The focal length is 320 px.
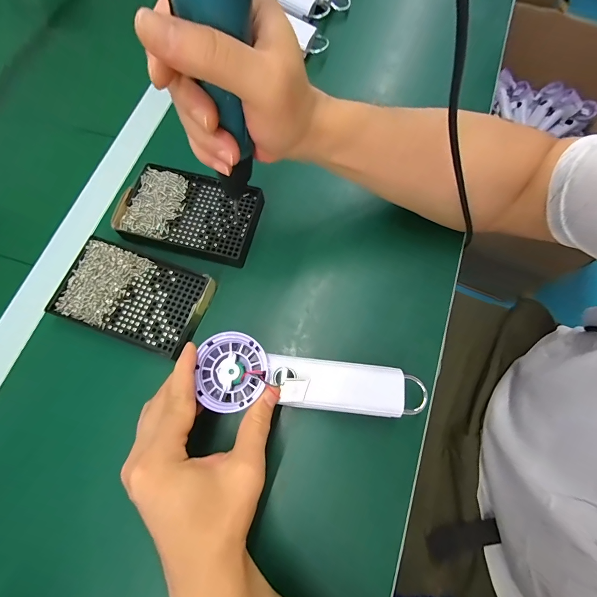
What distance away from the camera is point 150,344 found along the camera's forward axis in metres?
0.303

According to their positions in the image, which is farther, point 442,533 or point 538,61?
point 538,61

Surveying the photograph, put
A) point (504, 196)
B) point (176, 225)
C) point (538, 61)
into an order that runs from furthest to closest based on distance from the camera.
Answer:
1. point (538, 61)
2. point (176, 225)
3. point (504, 196)

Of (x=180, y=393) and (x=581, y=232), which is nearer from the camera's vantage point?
(x=180, y=393)

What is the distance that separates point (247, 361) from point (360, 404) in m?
0.100

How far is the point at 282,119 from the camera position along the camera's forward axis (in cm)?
18.6

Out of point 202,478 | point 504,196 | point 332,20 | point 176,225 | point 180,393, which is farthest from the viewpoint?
point 332,20

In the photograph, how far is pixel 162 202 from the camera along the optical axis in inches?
13.51

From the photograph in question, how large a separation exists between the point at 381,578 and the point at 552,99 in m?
1.439

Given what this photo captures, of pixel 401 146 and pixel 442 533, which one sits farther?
pixel 442 533

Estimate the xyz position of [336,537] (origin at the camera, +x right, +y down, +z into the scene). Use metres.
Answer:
(0.033, 0.208, 0.275)

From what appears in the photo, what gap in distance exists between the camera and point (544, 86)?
1.069 metres

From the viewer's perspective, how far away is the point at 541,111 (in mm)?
1076

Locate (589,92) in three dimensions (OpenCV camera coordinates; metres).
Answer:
(0.936, -0.663, 1.017)

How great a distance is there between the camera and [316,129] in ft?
0.698

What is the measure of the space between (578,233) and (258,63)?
0.278 metres

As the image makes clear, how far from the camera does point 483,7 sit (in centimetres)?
50.0

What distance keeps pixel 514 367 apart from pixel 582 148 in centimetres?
25.0

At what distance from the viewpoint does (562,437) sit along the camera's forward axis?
0.939 ft

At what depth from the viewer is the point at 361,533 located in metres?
0.281

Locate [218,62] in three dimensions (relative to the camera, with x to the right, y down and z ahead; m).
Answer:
(-0.039, -0.116, 0.155)

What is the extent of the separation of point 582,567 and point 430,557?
182 millimetres

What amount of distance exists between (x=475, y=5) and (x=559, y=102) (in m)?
0.835
